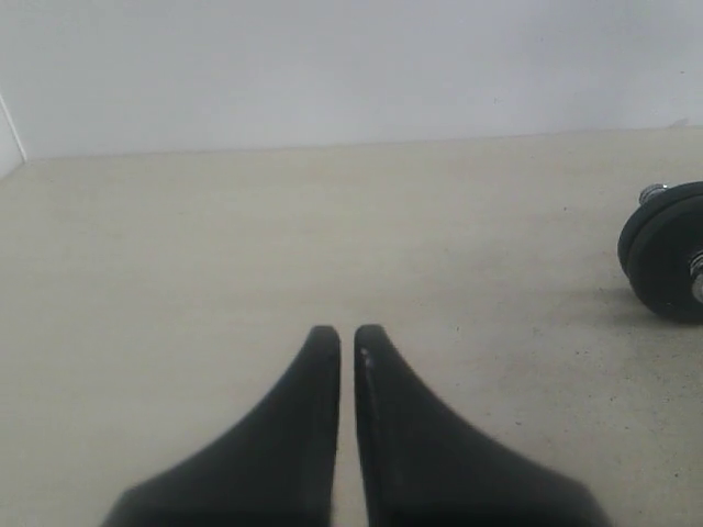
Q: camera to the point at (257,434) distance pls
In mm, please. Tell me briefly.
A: Roughly 72 mm from the viewpoint.
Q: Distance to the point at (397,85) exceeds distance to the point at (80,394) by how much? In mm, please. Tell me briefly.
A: 232 mm, approximately.
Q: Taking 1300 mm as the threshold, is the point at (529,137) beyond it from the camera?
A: No
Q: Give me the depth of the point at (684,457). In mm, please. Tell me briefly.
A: I'd estimate 254 mm.
